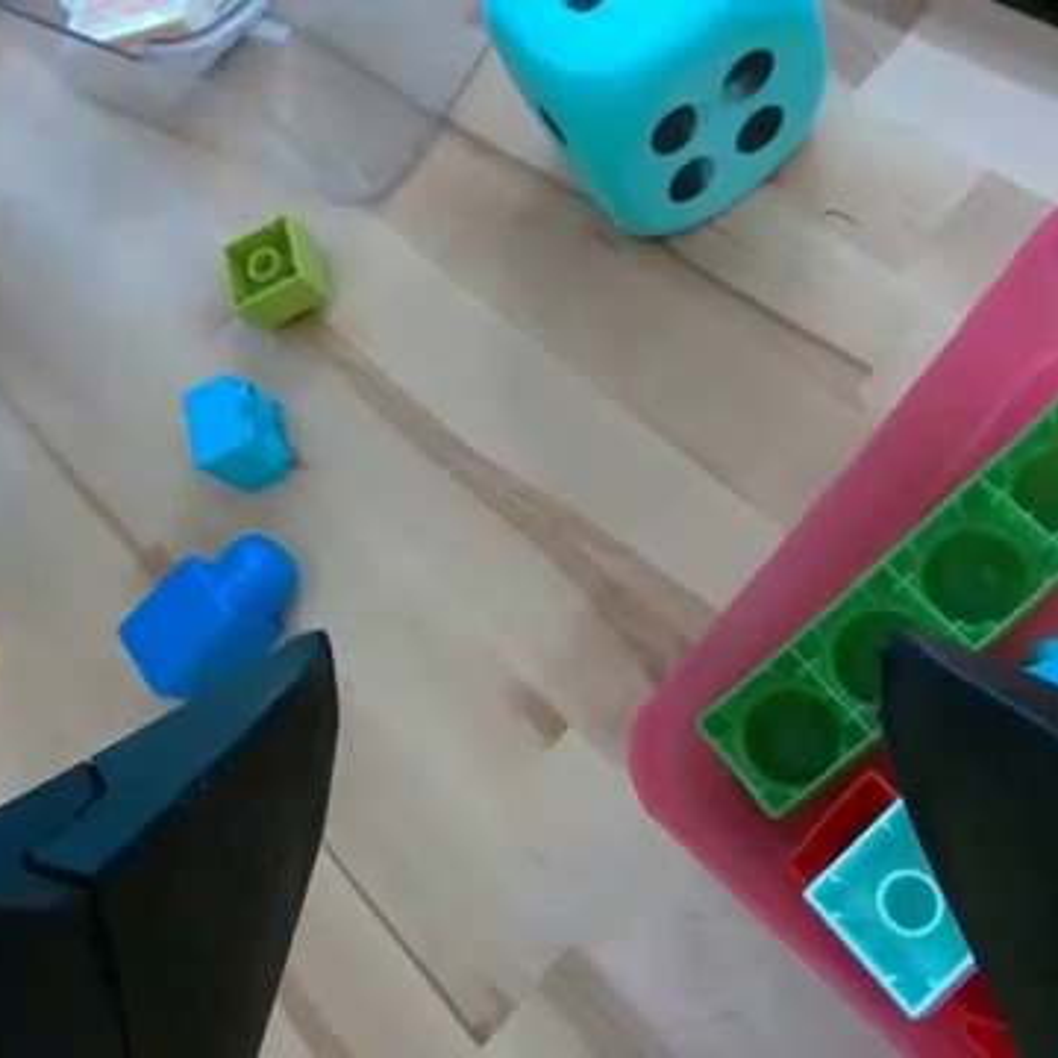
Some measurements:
How about the green-yellow block seen at 271,260, does it exceed 2 cm across?
Options: No | Yes
Yes
Can you measure the light blue block seen at 874,894 to the green-yellow block seen at 271,260?
Options: 48 cm | 75 cm | 30 cm
30 cm
How far is the light blue block seen at 874,894 from me, looking through this camera?
Options: 55 cm | 21 cm | 33 cm
21 cm
Compare the green-yellow block seen at 271,260 with the small blue block seen at 201,630: which one is closer to the camera?
Options: the green-yellow block | the small blue block
the small blue block
